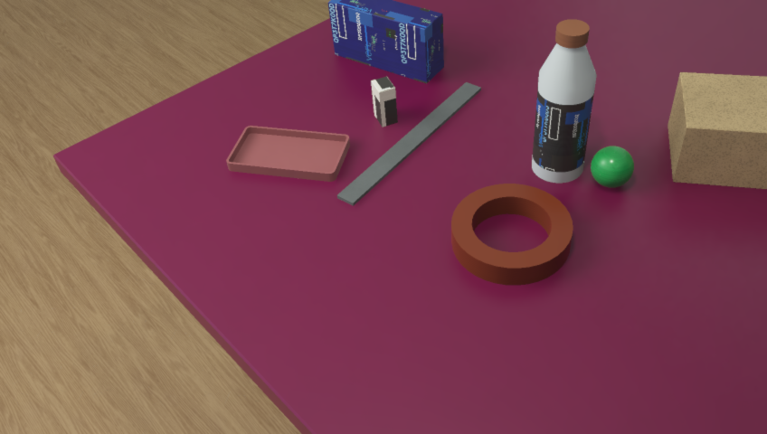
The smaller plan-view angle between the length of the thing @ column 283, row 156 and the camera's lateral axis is 13°.
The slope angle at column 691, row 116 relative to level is 1°.
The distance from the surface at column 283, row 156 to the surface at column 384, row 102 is 131 millimetres.
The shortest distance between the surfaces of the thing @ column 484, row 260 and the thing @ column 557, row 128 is 40 millimetres.
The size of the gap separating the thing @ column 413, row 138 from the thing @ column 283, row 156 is 21 millimetres.
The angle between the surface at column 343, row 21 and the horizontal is 90°.
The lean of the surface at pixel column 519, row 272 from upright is 1°.
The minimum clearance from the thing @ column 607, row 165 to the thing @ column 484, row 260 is 58 millimetres.
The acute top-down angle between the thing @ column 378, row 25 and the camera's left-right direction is 34°.
